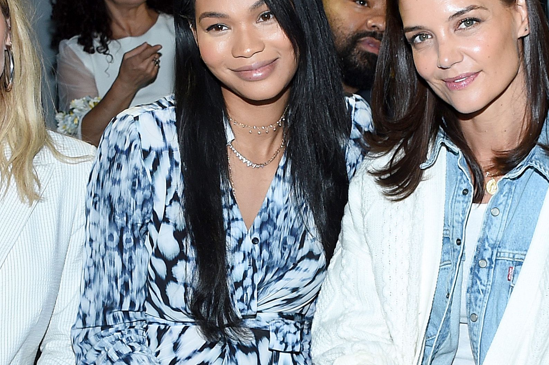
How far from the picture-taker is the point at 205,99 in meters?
2.12

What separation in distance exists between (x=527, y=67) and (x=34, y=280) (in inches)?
38.6

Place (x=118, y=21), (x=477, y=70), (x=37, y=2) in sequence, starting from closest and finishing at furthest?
(x=477, y=70)
(x=118, y=21)
(x=37, y=2)

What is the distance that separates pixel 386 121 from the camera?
201cm

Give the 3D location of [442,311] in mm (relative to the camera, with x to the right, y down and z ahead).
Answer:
(293, 226, 1854)

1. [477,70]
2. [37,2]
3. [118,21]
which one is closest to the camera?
[477,70]

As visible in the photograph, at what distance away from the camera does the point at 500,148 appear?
191 cm

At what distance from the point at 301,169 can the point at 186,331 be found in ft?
1.25

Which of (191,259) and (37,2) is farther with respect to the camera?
(37,2)

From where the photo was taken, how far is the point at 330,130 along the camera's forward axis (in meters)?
2.11

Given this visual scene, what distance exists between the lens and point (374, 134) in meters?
2.05

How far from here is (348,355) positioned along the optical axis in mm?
1821

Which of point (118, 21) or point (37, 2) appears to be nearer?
point (118, 21)

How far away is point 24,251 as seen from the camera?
2019mm

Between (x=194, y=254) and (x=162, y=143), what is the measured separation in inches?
8.6

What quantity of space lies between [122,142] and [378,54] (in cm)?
70

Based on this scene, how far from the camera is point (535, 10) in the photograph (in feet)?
6.10

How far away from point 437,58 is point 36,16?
82 cm

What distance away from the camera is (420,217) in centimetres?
189

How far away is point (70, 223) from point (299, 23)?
1.90ft

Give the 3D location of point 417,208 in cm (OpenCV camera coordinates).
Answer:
(25, 5, 189)

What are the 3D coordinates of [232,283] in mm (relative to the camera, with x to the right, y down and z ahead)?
(-78, 189, 2014)

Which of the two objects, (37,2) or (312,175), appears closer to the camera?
(312,175)
